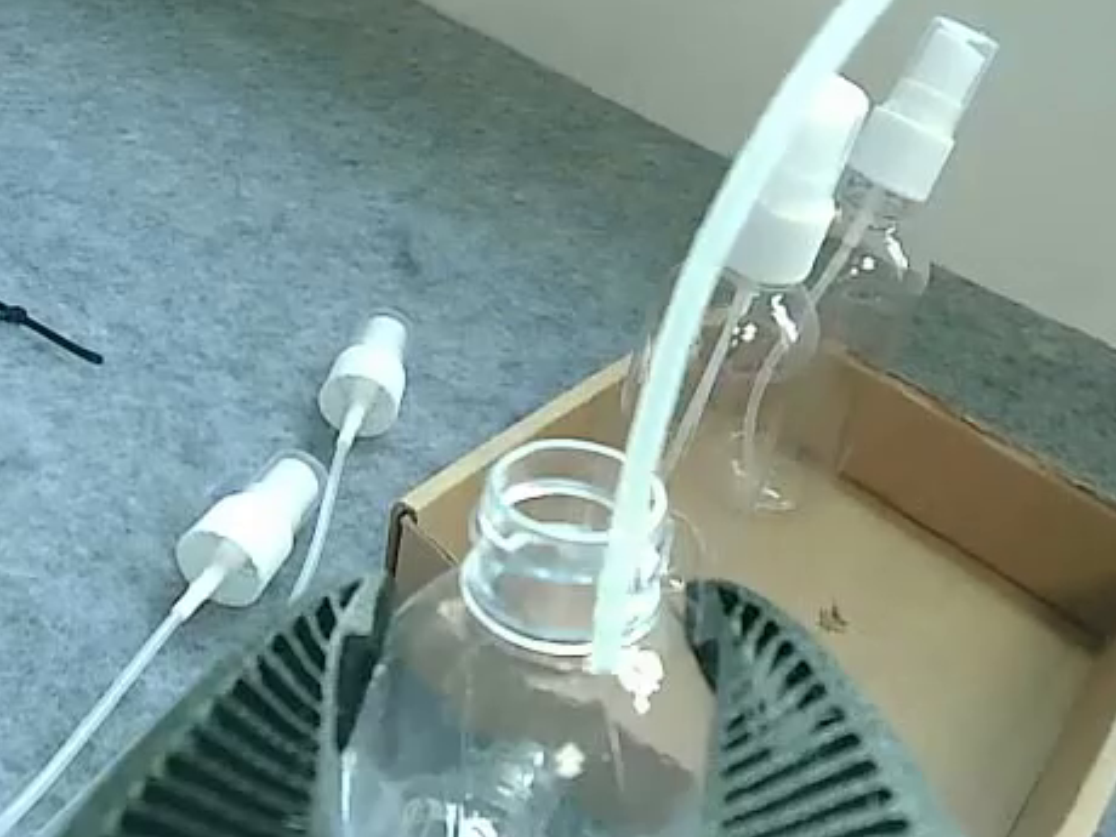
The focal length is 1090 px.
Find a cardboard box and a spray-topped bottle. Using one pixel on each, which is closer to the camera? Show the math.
Cardboard box: at (1008, 612), depth ≈ 31.5 cm
Spray-topped bottle: at (869, 275), depth ≈ 28.2 cm
Comparison: 28.2 < 31.5
Closer: spray-topped bottle
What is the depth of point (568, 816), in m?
0.109
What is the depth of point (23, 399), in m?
0.305
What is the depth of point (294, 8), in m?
0.550
